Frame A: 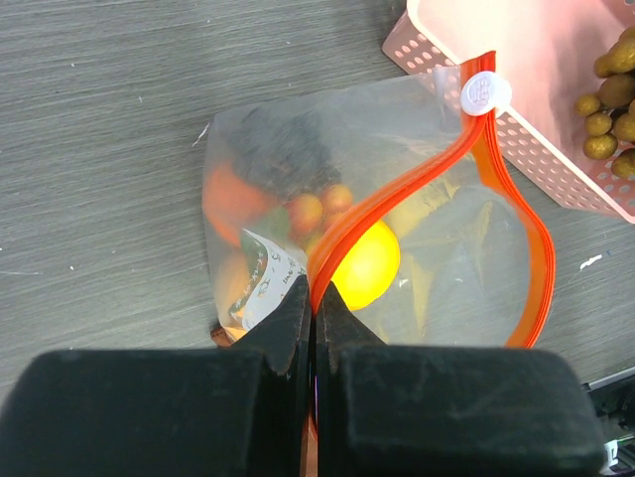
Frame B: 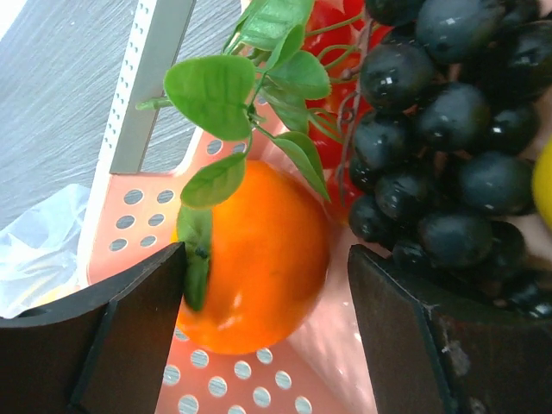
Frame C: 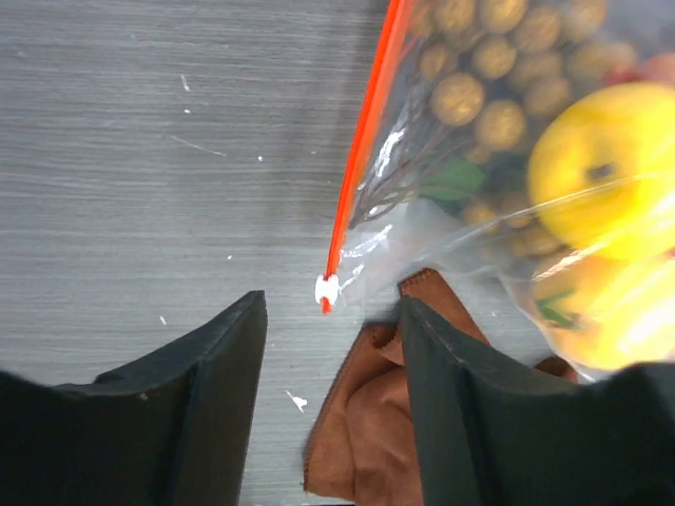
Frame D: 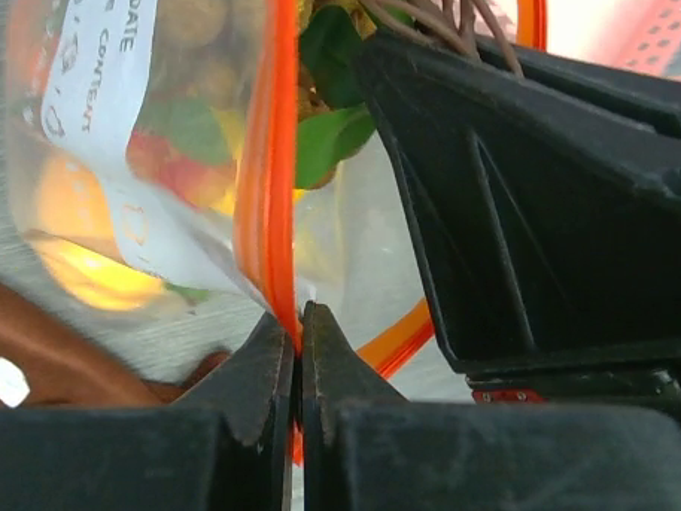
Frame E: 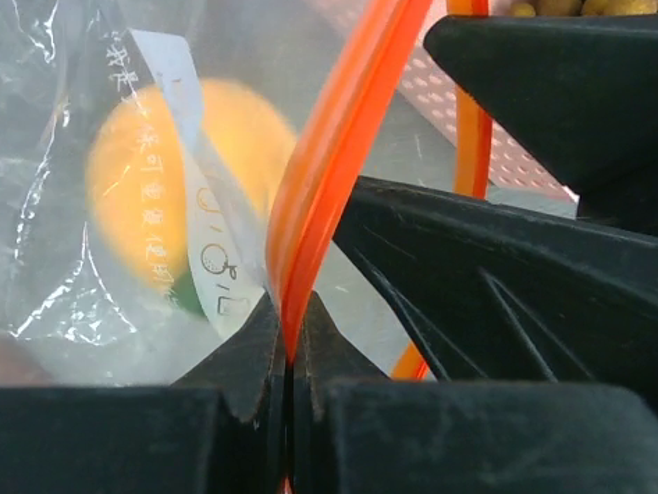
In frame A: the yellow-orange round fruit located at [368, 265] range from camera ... 30.1 centimeters
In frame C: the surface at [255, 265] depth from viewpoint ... 29.8 centimeters
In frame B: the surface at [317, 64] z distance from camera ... 10.3 centimeters
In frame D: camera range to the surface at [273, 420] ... 7.7 centimeters
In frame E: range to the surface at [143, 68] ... 30.2 centimeters
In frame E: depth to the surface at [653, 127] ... 16.6 centimeters
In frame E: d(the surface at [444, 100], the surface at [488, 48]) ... 17.6 centimeters
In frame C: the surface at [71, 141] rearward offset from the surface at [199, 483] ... 19.0 centimeters
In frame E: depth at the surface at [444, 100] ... 34.0 centimeters
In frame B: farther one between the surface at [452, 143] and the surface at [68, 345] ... the surface at [452, 143]
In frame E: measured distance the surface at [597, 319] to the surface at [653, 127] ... 9.8 centimeters
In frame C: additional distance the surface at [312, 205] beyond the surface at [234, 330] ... 18.2 centimeters
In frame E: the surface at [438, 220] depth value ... 10.5 centimeters
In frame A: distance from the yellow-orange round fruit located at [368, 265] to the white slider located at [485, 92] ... 18.3 centimeters
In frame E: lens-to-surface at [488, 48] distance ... 16.7 centimeters
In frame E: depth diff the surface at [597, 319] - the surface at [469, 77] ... -7.9 centimeters
